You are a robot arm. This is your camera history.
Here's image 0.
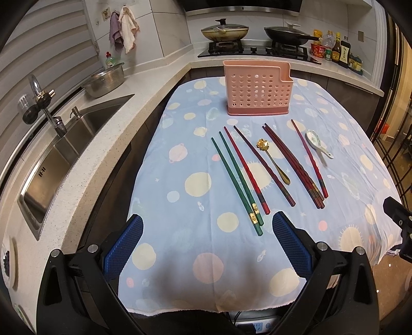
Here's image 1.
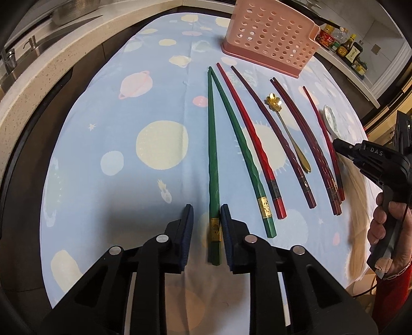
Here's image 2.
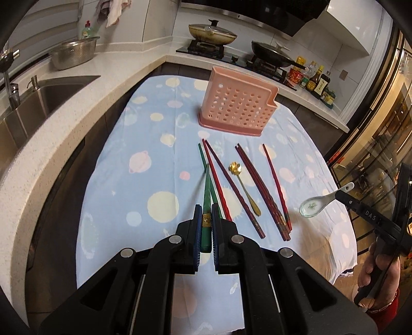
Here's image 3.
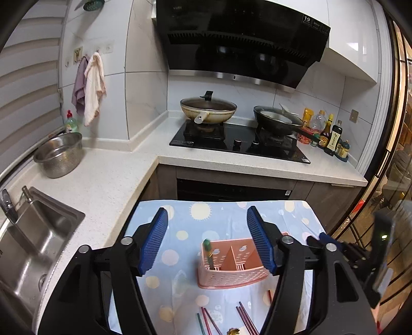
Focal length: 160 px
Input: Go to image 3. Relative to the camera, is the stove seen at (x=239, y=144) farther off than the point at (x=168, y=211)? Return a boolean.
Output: true
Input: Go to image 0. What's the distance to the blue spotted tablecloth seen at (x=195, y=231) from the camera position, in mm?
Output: 237 mm
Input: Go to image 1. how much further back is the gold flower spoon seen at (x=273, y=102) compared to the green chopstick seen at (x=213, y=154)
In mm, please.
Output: 43 mm
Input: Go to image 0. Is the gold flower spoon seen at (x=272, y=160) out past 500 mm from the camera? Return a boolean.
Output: false
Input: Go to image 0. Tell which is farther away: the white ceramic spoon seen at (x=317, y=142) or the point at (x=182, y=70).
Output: the point at (x=182, y=70)
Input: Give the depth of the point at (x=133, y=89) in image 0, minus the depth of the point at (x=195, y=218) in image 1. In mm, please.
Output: 437 mm
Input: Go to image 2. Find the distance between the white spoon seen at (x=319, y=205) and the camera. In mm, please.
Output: 234 mm
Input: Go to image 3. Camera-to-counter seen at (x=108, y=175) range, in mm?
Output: 509 mm
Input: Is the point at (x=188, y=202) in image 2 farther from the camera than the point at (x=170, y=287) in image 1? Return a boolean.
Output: true
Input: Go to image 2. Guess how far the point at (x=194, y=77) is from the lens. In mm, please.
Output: 725 mm
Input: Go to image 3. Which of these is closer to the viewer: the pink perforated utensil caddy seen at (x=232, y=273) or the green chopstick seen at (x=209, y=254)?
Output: the pink perforated utensil caddy
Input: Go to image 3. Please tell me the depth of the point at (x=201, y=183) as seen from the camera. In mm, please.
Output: 741 mm
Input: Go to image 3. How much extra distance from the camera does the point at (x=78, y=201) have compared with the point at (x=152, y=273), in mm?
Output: 73 mm
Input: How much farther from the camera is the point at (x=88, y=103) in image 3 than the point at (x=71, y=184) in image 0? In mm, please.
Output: 227 mm
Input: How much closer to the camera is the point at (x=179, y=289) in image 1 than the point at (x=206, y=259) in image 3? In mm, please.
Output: 138 mm
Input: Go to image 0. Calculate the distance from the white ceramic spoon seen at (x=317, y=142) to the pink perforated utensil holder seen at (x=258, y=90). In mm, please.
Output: 197 mm
